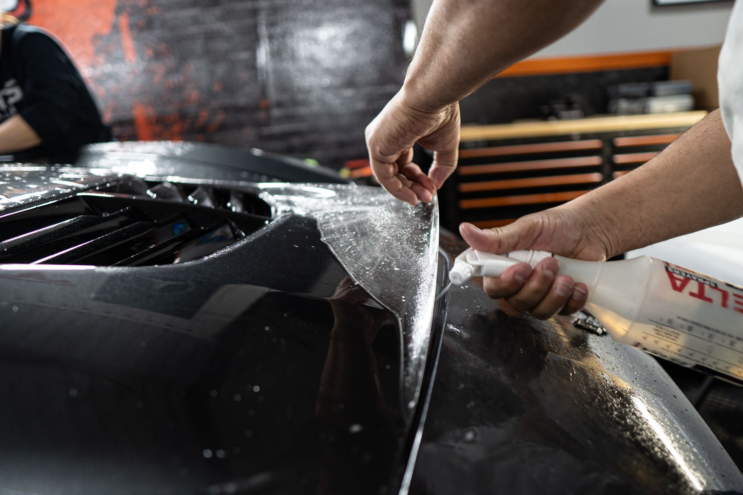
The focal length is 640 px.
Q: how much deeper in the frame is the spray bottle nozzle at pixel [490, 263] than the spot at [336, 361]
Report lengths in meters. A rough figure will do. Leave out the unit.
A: 0.15
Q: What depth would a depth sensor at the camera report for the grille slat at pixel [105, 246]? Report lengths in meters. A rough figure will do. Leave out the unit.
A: 0.72
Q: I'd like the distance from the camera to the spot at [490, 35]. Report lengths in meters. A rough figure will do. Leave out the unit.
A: 0.55
